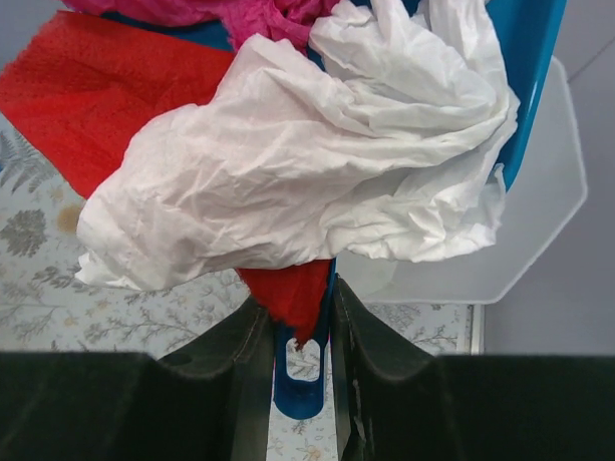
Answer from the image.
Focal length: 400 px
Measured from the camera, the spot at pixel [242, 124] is 85 millimetres away.
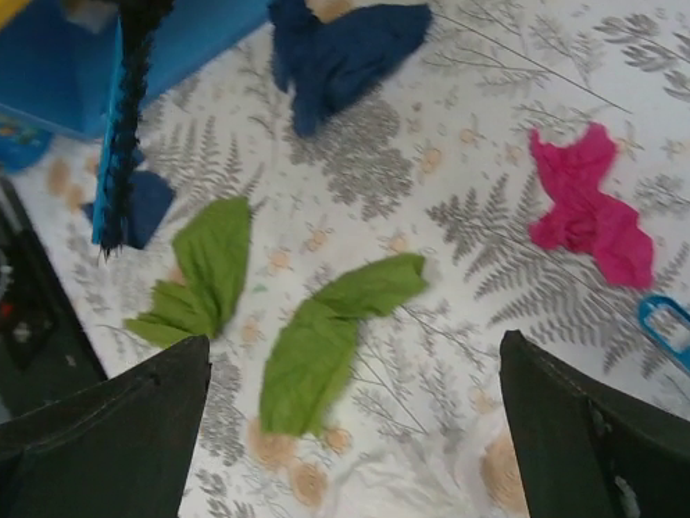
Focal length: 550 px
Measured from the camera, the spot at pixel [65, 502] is 77 millimetres away.
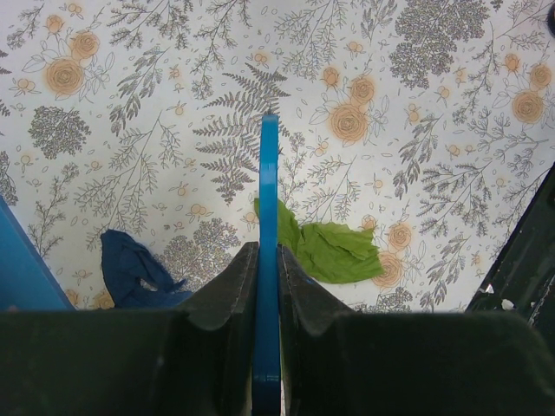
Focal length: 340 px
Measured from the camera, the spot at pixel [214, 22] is 375 millimetres away.
